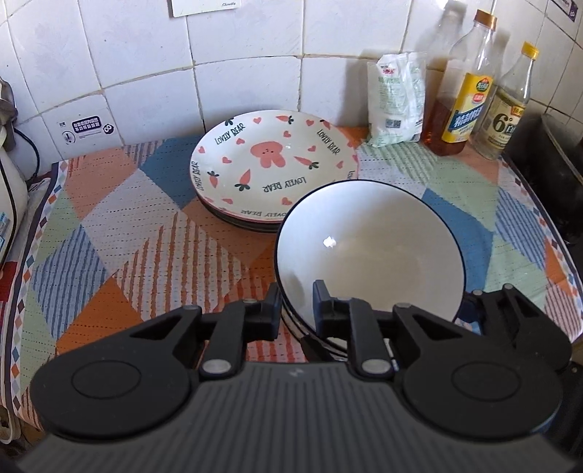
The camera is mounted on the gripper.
- From the camera's point of view, which is nearer: the black-rimmed bowl at column 368, row 247 or pixel column 234, row 329?
= pixel column 234, row 329
- i need the depth for pixel column 82, row 142
In cm, please. Roughly is fine. Leave out the unit.
= 36
- how far past pixel column 498, row 309 is pixel column 494, row 102, depth-wise
In cm, please. Roughly is fine. Leave out the unit.
= 23
- Now determine: pixel column 442, row 187 or the cloth at column 120, row 237, which is farther from the camera?
= pixel column 442, row 187
- So how far away from us is pixel column 348, row 91 in this picture, in cm? Roughly is fine. Leave out the unit.
= 39
- Estimate the camera's range to pixel column 150, row 88. In cm, please. Roughly is fine. Leave out the unit.
= 33
